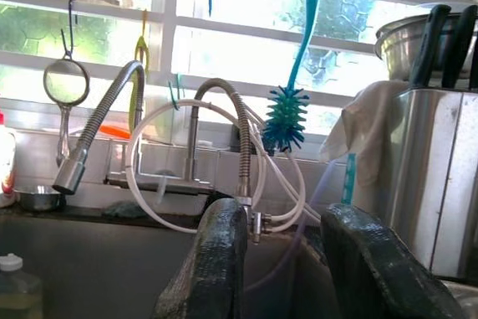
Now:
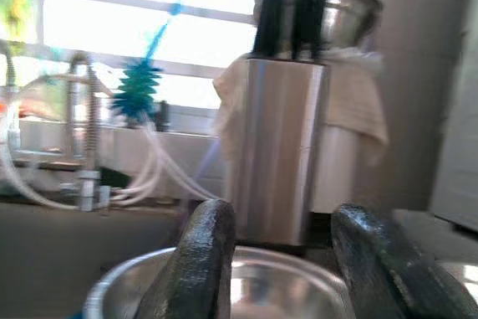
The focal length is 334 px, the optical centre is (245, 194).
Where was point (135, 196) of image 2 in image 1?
[284, 223]
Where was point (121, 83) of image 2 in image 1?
[270, 110]
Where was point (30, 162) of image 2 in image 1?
[157, 185]
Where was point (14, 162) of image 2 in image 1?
[138, 185]
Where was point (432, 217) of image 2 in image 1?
out of view
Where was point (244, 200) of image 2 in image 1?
[404, 230]
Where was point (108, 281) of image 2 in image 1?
out of view
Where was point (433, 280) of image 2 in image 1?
on the gripper
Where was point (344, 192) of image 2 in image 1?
hidden
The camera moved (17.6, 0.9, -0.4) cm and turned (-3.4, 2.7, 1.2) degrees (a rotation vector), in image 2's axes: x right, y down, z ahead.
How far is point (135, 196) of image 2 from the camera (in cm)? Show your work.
In image 1: (284, 223)
Lens distortion: small
Corrected for the turn = (284, 223) rotated by (3.4, -2.7, -1.2) degrees = (268, 202)
Parallax in x = 268 - 135 = 133 px
Pixels from centre = 268 - 245 = 23 px
Depth = (focal length × move right - pixels from centre × move ahead) / parallax = (334 × 17.6 - 23 × (-0.4)) / 133 = (5878.4 - (-9.2)) / 133 = 5887.6 / 133 = 44.3 cm
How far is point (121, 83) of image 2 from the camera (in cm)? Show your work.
In image 1: (270, 110)
Lens distortion: small
Corrected for the turn = (270, 110) rotated by (3.4, -2.7, -1.2) degrees = (253, 88)
Parallax in x = 253 - 121 = 132 px
Pixels from centre = 253 - 245 = 8 px
Depth = (focal length × move right - pixels from centre × move ahead) / parallax = (334 × 17.6 - 8 × (-0.4)) / 132 = (5878.4 - (-3.2)) / 132 = 5881.6 / 132 = 44.6 cm
